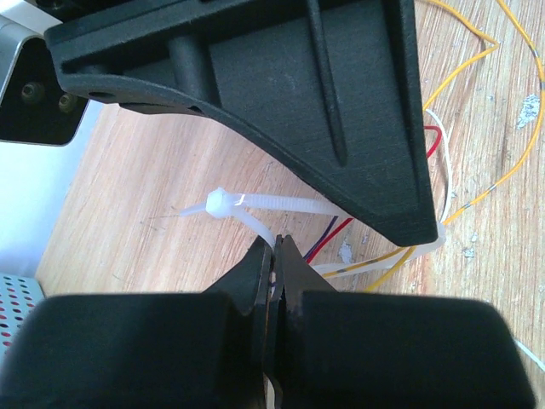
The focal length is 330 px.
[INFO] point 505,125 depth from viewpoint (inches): 6
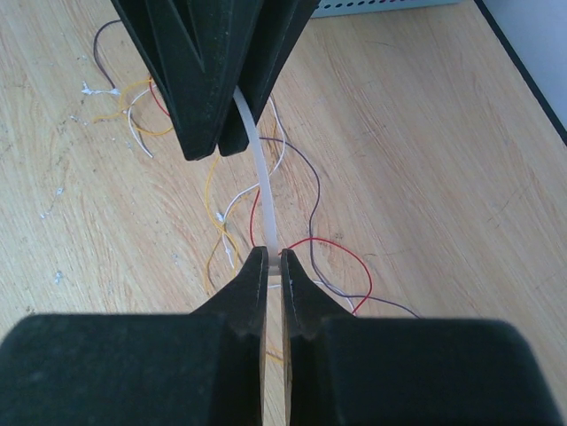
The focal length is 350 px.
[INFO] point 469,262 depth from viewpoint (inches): 16
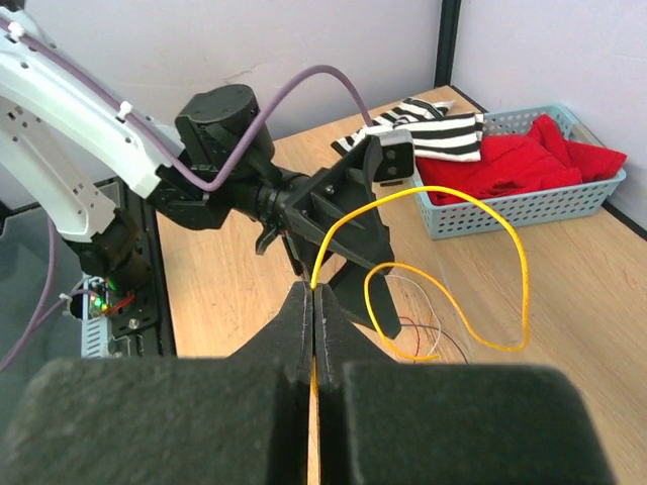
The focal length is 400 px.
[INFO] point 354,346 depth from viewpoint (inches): 3
